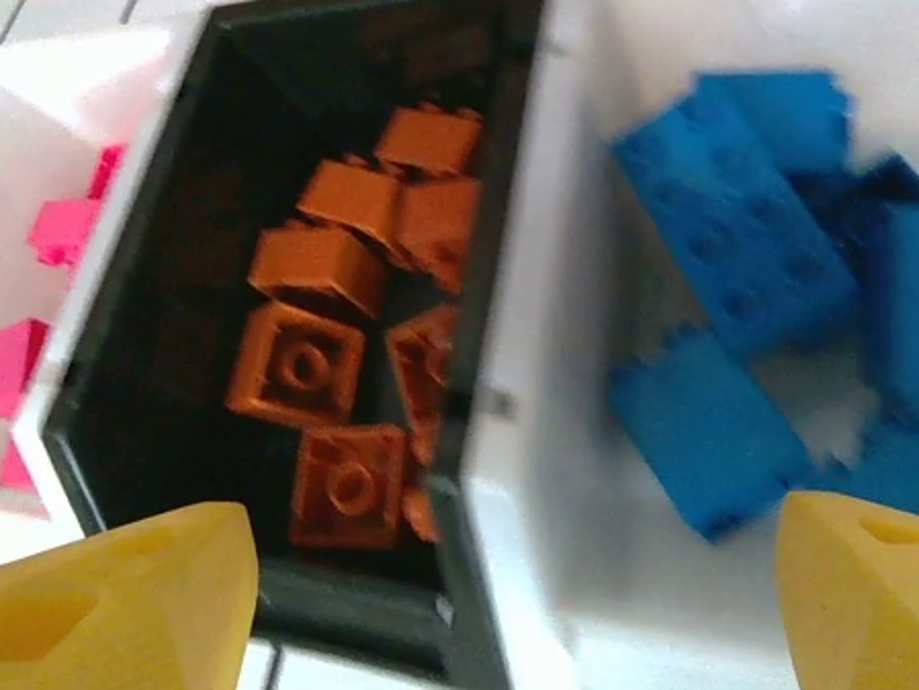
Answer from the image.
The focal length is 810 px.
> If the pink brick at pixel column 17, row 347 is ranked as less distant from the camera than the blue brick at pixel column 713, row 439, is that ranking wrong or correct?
Wrong.
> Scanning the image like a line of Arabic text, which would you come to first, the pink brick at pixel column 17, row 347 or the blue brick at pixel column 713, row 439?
The blue brick.
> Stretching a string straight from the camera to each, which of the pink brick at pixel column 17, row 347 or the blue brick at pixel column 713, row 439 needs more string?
The pink brick.
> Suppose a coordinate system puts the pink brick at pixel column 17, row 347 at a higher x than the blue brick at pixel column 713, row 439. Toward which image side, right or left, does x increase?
Left.
